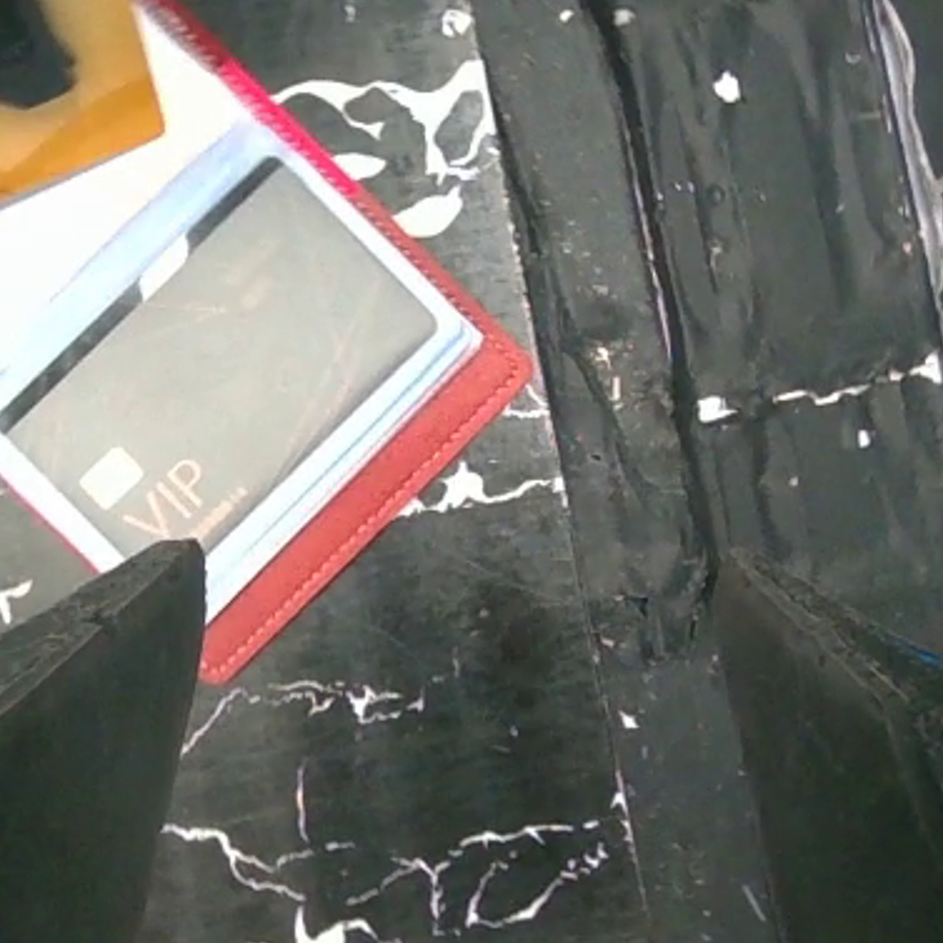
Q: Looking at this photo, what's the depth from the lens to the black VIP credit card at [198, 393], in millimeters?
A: 237 millimeters.
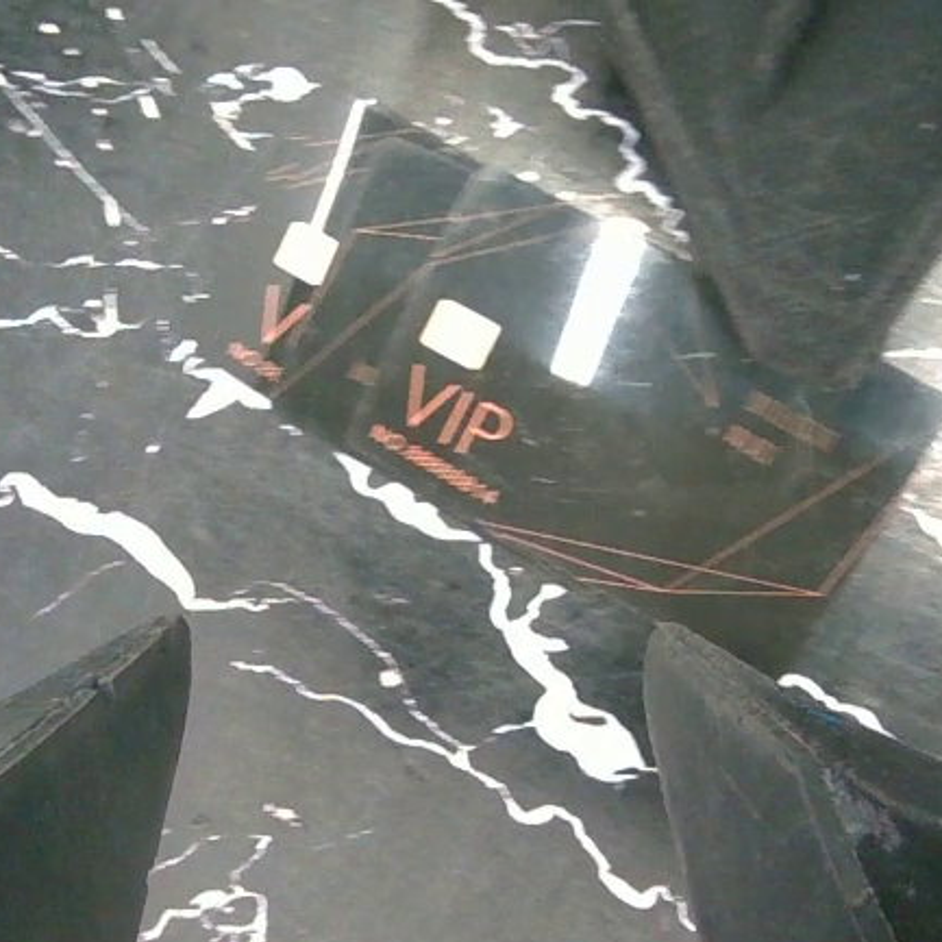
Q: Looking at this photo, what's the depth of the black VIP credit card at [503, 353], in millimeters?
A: 162 millimeters.
